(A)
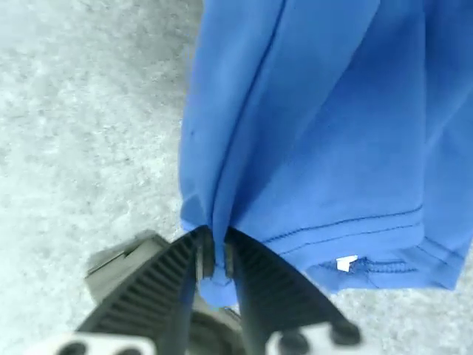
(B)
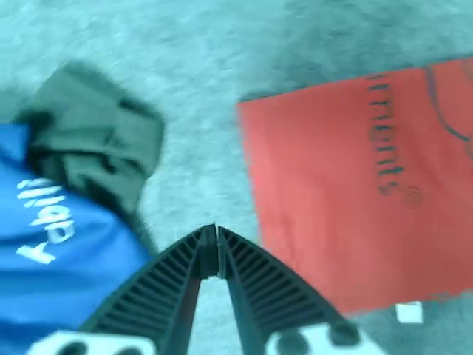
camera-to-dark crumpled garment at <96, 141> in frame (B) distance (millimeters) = 203
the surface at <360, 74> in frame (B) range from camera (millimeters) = 204
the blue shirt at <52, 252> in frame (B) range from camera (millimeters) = 194
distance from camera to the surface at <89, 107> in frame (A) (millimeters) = 208
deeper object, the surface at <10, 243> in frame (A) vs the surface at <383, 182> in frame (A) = surface at <10, 243> in frame (A)
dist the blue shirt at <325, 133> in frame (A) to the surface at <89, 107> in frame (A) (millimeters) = 143
